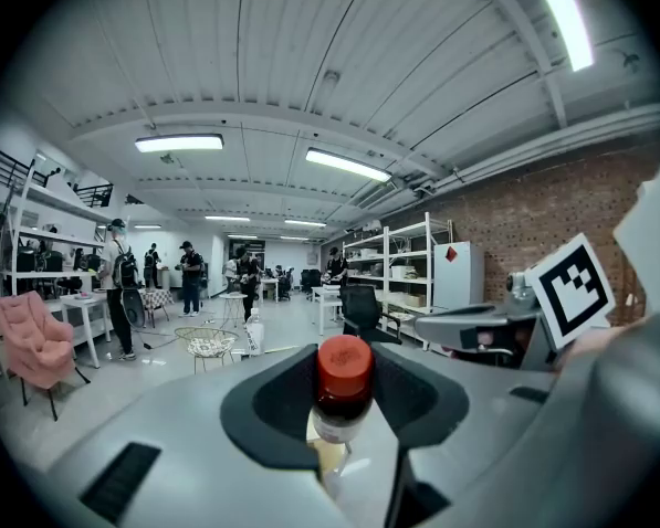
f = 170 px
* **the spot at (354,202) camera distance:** 3824 mm
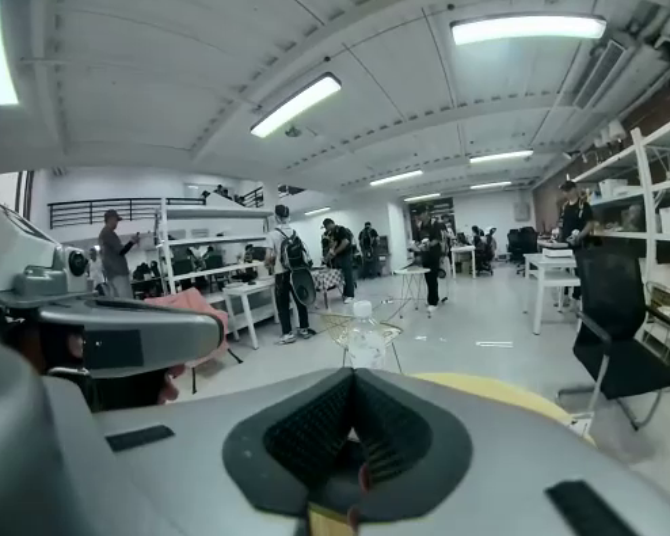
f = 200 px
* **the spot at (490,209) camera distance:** 4517 mm
